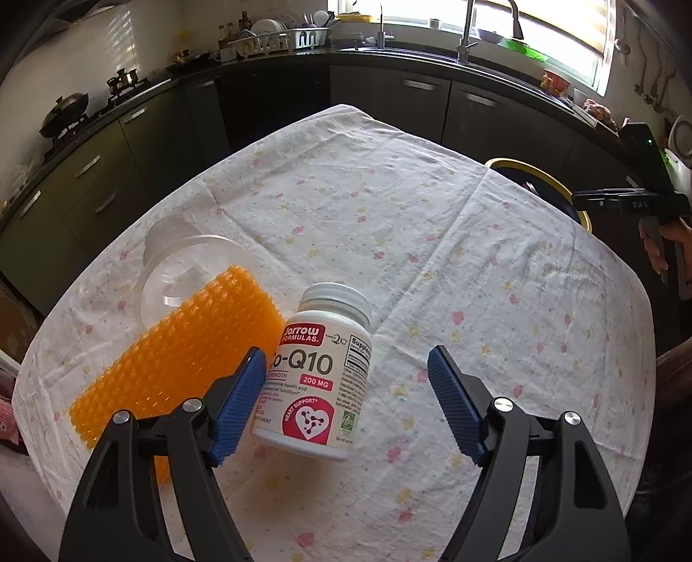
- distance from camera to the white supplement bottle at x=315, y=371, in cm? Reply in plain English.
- The camera sees the white supplement bottle at x=315, y=371 at a depth of 10 centimeters.
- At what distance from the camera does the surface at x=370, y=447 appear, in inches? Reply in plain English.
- The surface at x=370, y=447 appears at a camera distance of 5 inches.
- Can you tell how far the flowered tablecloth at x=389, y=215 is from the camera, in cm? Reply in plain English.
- The range from the camera to the flowered tablecloth at x=389, y=215 is 22 centimeters.
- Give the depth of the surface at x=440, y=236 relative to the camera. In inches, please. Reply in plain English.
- Measured from the camera, the surface at x=440, y=236 is 8 inches away.
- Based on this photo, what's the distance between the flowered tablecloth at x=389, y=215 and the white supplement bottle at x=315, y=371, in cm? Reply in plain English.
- The white supplement bottle at x=315, y=371 lies at a distance from the flowered tablecloth at x=389, y=215 of about 16 centimeters.
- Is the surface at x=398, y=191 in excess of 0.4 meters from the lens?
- No.
